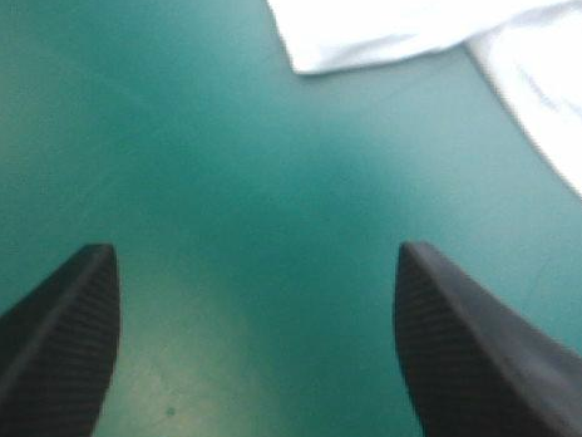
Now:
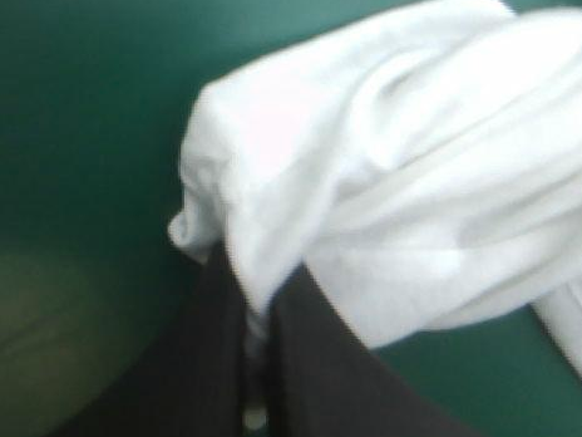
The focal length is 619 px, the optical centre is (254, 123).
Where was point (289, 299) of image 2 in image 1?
on the gripper
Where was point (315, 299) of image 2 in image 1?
on the gripper
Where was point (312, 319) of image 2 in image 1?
on the gripper
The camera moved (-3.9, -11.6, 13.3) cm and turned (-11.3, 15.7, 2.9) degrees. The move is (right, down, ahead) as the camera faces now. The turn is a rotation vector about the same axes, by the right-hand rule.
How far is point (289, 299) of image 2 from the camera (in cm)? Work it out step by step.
Match in image 1: it moves with the camera, so can't triangulate
Depth ~ 9.3 cm
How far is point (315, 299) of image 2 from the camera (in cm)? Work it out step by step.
Match in image 1: it moves with the camera, so can't triangulate
Depth ~ 9.3 cm
